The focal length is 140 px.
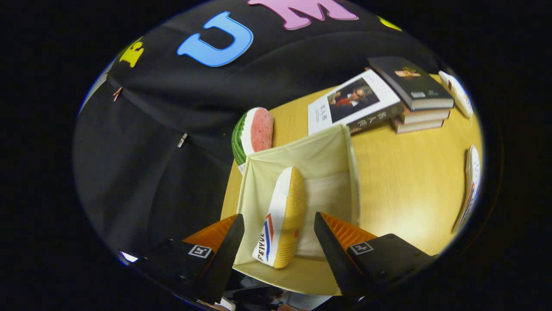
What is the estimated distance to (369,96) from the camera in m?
0.25

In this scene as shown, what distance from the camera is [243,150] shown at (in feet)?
1.41

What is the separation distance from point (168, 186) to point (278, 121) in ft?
2.60

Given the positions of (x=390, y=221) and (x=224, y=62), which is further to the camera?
(x=224, y=62)

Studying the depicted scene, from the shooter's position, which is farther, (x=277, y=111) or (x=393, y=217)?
(x=277, y=111)

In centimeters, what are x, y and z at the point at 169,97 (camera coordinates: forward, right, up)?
(55.2, -64.8, 42.8)

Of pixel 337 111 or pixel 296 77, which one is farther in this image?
pixel 296 77

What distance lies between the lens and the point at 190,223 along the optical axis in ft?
2.34

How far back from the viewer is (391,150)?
0.874 feet

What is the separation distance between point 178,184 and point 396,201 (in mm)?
1042

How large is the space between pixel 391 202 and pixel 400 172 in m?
0.08

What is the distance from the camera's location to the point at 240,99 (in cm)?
64.3

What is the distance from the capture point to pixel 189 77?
1.578 feet

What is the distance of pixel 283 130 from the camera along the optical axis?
54.6cm

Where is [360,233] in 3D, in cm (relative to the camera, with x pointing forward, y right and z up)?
(8.9, 6.6, -6.9)

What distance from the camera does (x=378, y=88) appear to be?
8.99 inches

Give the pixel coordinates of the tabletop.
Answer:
(405,181)

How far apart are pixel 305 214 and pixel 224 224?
0.26 m
